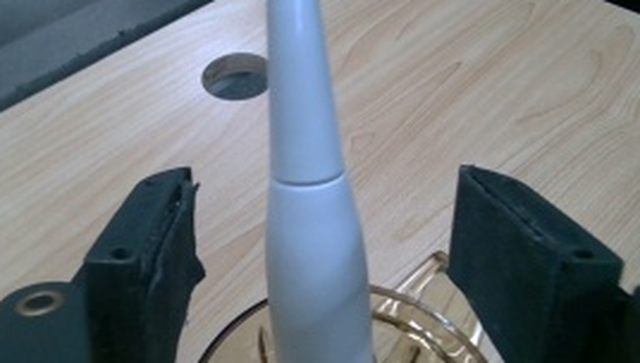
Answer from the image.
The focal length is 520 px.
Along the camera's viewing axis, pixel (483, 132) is 31.3 cm out.
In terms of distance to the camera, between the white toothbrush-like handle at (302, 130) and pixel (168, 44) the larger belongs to pixel (168, 44).
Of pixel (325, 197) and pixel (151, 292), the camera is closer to pixel (151, 292).
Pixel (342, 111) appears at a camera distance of 32.4 cm.
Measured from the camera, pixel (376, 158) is 29.9 cm away.
